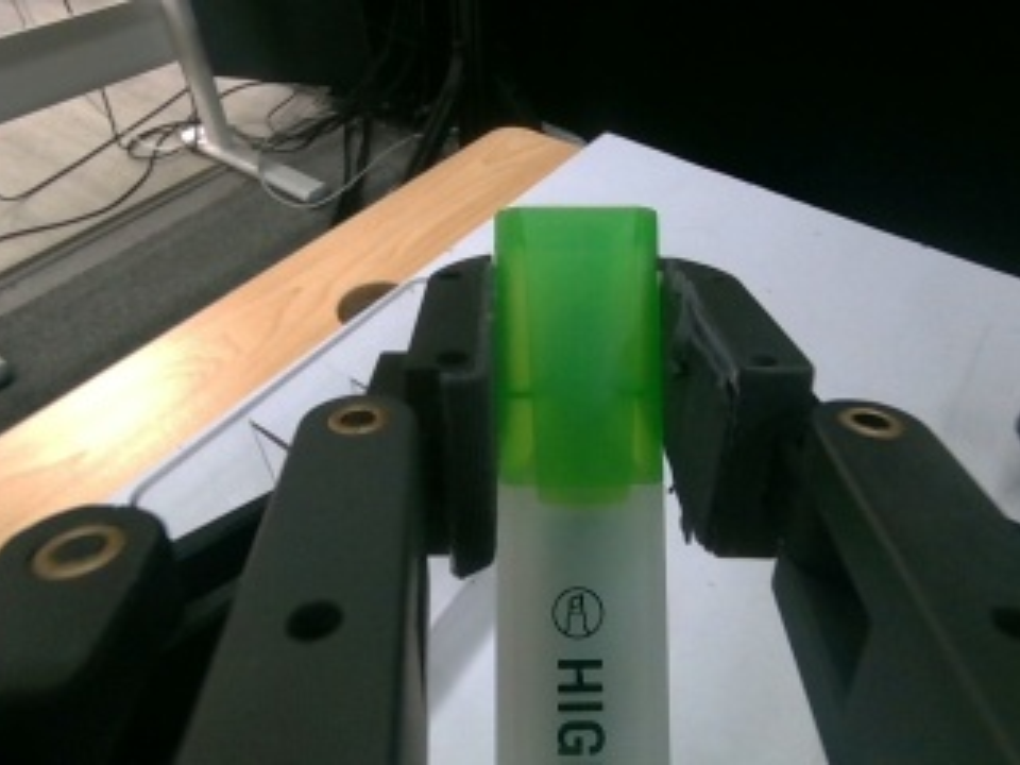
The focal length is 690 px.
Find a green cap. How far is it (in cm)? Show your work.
Position in the image: (578, 282)
Opposite edges: (578, 208), (578, 505)
Size in the image = 505 - 208 = 297 px
True size: about 4.4 cm
Distance = focal length * true size / size in the image = 690 * 4.4 / 297 = 10.2 cm
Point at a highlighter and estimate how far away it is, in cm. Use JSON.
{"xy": [581, 667], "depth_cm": 9.9}
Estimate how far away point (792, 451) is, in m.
0.083
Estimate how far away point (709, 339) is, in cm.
9.0
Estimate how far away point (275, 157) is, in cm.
182.8
